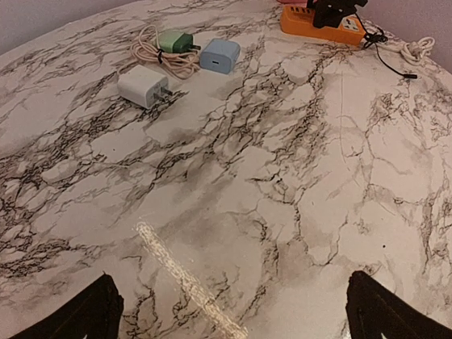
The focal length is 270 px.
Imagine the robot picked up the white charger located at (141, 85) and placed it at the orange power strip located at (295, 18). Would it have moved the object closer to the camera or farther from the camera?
Farther.
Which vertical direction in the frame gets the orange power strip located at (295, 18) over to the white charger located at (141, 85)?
Down.
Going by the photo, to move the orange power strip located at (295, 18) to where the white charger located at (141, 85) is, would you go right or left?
Left.
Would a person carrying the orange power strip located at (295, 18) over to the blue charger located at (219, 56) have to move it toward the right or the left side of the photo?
Left.
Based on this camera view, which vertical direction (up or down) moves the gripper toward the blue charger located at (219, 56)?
Up.
